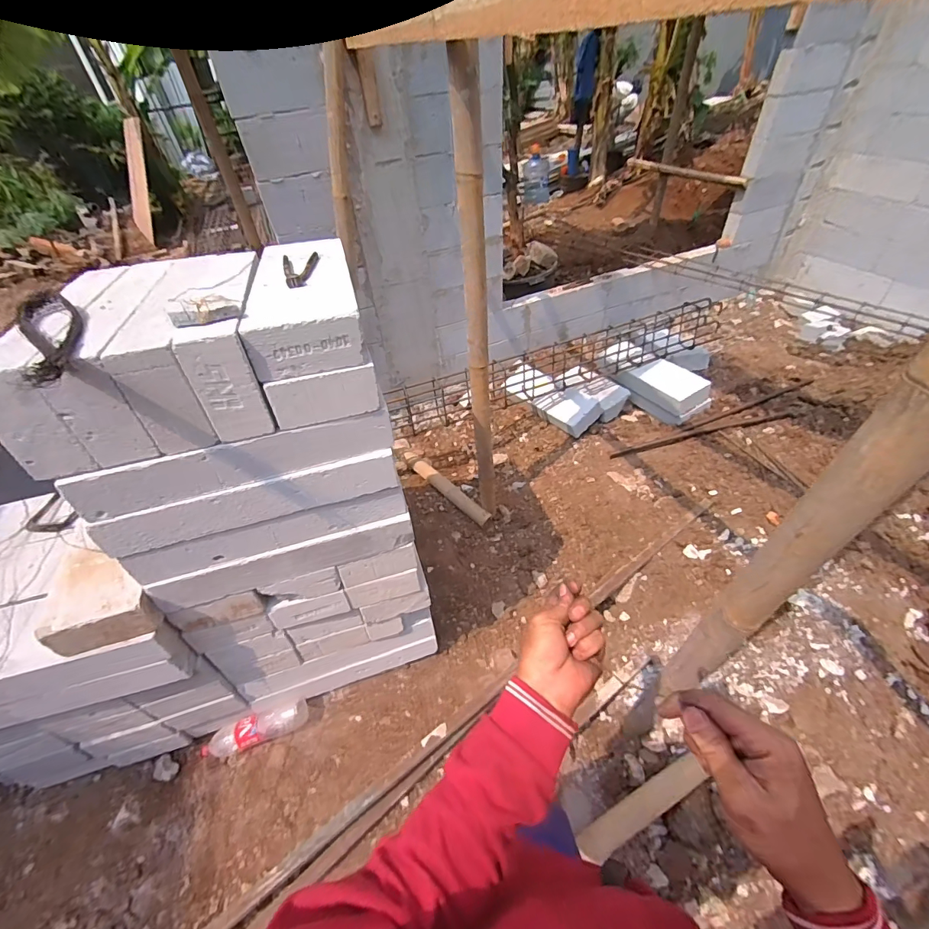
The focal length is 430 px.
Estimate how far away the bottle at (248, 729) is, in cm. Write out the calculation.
Edge pixels: (201, 752), (308, 707)
Physical size ≈ 36.0 cm
Size in the image = √((308 - 201)² + (752 - 707)²) = 116 px
Distance = focal length · physical size / size in the image = 430 · 36.0 / 116 = 133.4 cm
